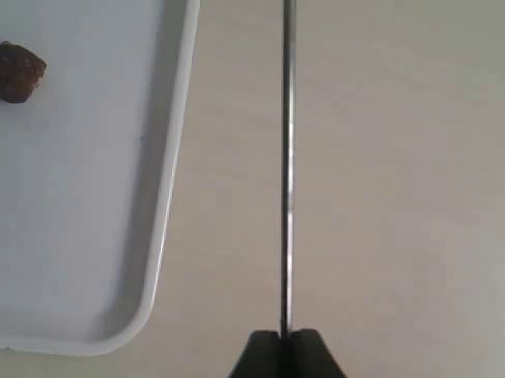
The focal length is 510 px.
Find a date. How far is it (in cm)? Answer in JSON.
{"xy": [17, 72], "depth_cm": 23.2}
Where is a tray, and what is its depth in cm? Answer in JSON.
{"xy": [158, 237], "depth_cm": 25.3}
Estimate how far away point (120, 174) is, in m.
0.255
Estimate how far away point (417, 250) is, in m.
0.281
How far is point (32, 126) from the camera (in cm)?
24.9
